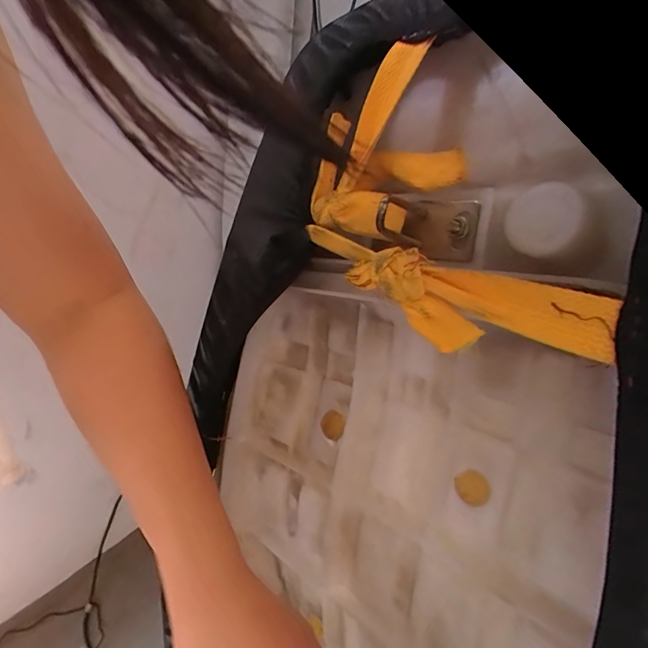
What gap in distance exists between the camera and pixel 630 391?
14.0cm

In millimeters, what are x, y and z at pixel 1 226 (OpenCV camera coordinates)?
(-172, -52, 214)

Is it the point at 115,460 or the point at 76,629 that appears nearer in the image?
the point at 115,460

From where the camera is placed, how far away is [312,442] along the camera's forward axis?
30.3 centimetres

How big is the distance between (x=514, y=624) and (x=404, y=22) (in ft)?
1.021

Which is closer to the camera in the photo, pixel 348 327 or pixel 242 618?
pixel 242 618

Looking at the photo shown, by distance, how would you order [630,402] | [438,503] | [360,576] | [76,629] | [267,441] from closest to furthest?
[630,402], [438,503], [360,576], [267,441], [76,629]

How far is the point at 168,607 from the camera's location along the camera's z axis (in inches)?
8.24

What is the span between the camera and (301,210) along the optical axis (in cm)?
24.8

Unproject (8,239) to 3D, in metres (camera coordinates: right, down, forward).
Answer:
(-0.170, -0.046, 0.217)

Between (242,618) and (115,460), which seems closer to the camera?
(242,618)

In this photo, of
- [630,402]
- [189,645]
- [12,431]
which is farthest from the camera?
[12,431]

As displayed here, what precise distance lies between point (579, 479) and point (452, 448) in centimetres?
6.4

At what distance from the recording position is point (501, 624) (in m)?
0.206

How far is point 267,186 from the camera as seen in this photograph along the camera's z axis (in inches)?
10.82

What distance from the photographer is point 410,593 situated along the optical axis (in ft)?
0.804

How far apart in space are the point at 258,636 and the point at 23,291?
0.225 m

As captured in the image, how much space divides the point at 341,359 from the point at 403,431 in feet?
0.220

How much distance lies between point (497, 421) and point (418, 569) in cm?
10.2

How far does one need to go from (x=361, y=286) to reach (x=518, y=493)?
13.5 cm

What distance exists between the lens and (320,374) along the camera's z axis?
1.009 ft

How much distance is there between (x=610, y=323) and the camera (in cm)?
14.7

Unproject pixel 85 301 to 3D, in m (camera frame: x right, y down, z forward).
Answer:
(-0.148, -0.014, 0.249)
